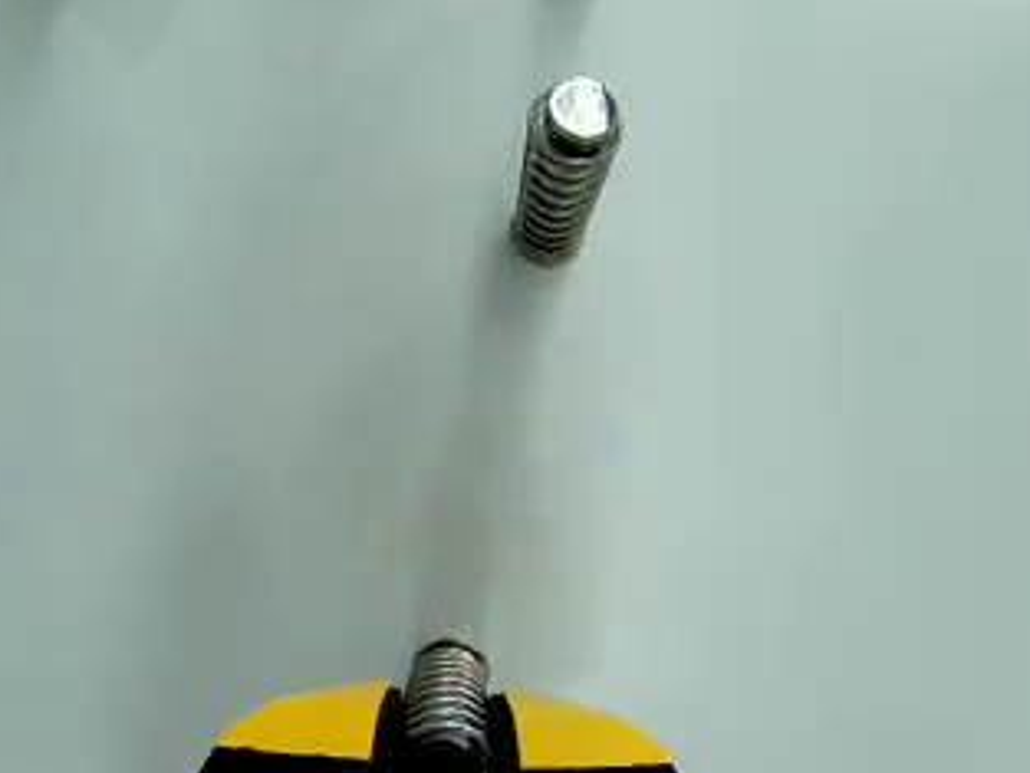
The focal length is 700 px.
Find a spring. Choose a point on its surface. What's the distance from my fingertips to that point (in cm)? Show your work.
Where the fingertips would meet: pixel (445, 673), depth ≈ 12.5 cm
Spring: pixel (574, 126), depth ≈ 10.4 cm
Forward = object depth - fingertip depth = 10.4 - 12.5 = -2.1 cm
Right of the fingertips ≈ 1.9 cm
Down from the fingertips ≈ -9.7 cm
Total distance = sqrt(forward^2 + right^2 + down^2) = sqrt((-2.1)^2 + 1.9^2 + (-9.7)^2) = 10.1 cm
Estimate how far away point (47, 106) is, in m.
0.178
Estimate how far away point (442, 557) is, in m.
0.151
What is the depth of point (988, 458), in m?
0.146
